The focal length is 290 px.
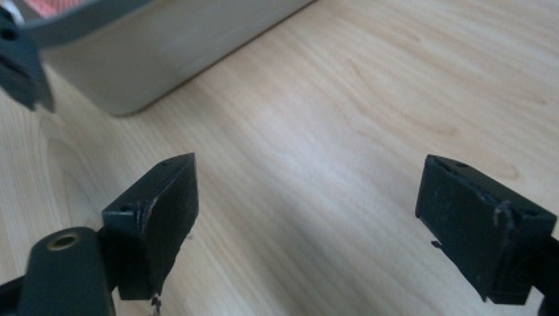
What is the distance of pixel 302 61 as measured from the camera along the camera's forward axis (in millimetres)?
240

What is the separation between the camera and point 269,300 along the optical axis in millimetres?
153

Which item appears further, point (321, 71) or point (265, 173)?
point (321, 71)

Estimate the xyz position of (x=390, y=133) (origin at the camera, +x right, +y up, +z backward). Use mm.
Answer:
(77, 17, -196)

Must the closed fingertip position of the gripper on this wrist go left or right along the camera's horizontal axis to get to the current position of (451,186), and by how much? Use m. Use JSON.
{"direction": "right", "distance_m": 0.039}

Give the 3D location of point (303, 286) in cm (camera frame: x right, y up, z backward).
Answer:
(1.3, -7.0, -15.5)

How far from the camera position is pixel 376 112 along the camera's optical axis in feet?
0.68

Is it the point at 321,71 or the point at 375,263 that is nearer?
the point at 375,263

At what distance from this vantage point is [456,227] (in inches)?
3.03

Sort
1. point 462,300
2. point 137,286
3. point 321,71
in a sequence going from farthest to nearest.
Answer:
point 321,71 → point 462,300 → point 137,286

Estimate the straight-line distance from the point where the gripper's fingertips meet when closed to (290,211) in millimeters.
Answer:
70

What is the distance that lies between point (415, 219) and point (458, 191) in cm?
9.9

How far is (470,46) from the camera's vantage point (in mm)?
229

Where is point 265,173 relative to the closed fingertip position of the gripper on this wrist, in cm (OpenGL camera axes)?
(-1.8, -0.4, -7.9)

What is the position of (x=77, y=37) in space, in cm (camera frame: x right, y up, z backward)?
(-11.5, 6.9, -16.2)

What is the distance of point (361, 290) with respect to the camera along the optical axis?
151 mm

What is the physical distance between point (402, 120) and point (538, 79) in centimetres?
10.5

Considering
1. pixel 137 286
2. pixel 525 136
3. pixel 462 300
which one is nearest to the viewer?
pixel 137 286

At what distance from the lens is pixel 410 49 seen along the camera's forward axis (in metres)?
0.23

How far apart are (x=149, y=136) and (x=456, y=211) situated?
0.21 m

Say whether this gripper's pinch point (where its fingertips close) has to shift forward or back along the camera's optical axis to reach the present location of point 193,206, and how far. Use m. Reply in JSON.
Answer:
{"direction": "back", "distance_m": 0.025}

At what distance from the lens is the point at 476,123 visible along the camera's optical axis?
0.19 meters

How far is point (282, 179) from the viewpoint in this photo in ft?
0.62

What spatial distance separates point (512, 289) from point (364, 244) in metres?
0.10

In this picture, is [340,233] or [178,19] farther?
[178,19]

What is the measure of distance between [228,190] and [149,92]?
105 millimetres

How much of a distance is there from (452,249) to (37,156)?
27.5 centimetres
